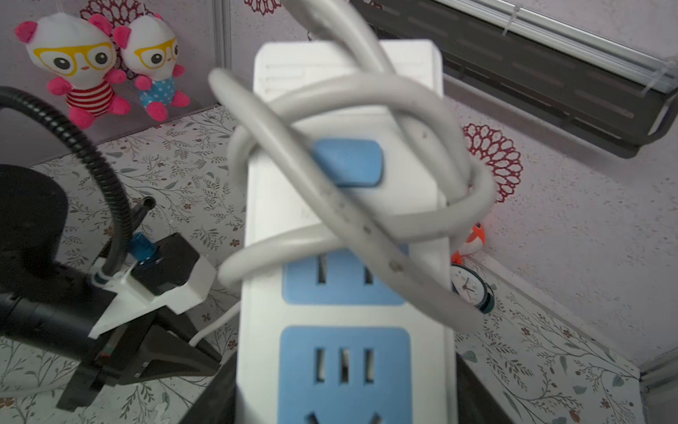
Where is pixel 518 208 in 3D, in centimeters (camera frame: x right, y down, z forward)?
(36.3, -0.8, 59.2)

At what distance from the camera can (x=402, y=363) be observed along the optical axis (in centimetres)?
7.3

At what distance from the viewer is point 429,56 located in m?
0.081

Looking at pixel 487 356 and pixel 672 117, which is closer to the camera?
pixel 672 117

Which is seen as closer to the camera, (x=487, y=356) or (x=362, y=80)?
(x=362, y=80)

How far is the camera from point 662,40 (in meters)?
0.370

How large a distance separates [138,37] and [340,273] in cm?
75.9

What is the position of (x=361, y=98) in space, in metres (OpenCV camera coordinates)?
(0.005, -0.024, 0.067)

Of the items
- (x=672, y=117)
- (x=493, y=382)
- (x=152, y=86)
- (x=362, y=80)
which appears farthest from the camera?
(x=152, y=86)

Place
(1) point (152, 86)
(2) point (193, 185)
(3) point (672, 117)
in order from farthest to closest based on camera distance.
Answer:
1. (1) point (152, 86)
2. (2) point (193, 185)
3. (3) point (672, 117)

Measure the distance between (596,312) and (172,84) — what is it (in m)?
1.053

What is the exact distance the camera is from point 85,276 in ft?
0.820

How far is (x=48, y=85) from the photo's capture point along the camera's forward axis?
0.556 meters

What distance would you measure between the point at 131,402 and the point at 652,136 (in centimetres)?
70.1

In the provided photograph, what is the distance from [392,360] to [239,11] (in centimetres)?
92.0

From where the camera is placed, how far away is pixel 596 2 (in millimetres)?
389

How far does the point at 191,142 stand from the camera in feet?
2.421

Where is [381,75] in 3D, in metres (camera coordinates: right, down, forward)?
(0.010, -0.029, 0.067)

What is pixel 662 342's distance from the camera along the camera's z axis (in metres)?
0.543

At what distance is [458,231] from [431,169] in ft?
0.052

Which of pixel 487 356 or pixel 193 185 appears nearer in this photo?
pixel 487 356

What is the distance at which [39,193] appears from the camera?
0.686 feet

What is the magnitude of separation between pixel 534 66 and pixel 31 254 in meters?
0.576
